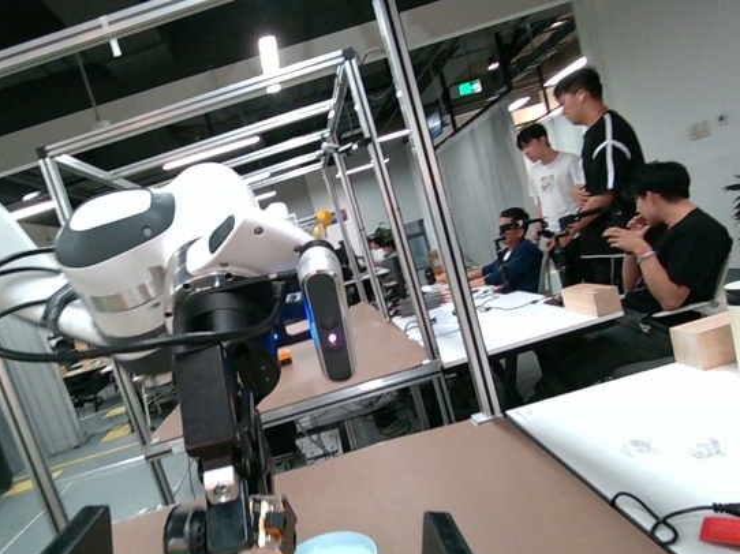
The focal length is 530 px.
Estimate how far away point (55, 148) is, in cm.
209.9
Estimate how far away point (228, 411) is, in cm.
37.4
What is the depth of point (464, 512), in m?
0.965
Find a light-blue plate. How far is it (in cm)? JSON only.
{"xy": [344, 553], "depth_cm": 92.2}
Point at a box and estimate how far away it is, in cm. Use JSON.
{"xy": [583, 299], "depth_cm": 211.4}
